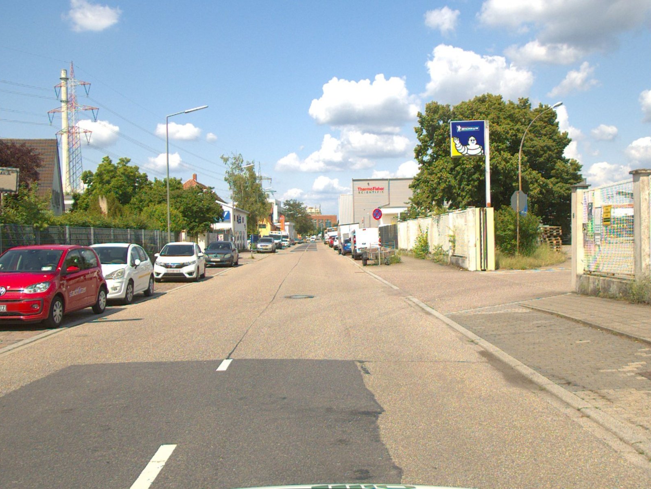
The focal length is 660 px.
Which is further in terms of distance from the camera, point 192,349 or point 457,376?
point 192,349

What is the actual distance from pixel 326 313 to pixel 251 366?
5539 mm

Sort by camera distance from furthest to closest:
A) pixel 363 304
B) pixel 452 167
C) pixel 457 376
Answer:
1. pixel 452 167
2. pixel 363 304
3. pixel 457 376

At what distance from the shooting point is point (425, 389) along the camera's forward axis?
6.82 meters

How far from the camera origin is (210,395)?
21.5ft

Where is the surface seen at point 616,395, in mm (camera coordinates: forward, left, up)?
(6460, -2859, -1413)

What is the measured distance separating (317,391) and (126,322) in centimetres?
737

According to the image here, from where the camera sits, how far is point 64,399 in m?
6.74

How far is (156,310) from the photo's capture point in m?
15.1

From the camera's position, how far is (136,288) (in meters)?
17.6

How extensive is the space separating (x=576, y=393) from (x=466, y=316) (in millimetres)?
6001

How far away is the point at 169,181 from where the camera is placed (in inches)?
2254

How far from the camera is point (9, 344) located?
10609 millimetres

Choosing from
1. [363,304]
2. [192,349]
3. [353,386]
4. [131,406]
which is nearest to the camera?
[131,406]

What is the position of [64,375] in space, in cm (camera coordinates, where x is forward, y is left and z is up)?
(796, 315, -151)

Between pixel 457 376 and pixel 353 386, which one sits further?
pixel 457 376

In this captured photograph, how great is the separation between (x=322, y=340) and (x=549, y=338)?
133 inches

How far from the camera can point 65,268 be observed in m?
12.8

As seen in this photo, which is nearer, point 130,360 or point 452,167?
point 130,360

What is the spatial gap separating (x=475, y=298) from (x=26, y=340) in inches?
390

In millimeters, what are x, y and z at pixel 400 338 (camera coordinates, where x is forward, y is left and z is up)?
(10289, -1183, -1394)

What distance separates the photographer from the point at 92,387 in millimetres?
7014

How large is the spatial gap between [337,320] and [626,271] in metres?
6.20
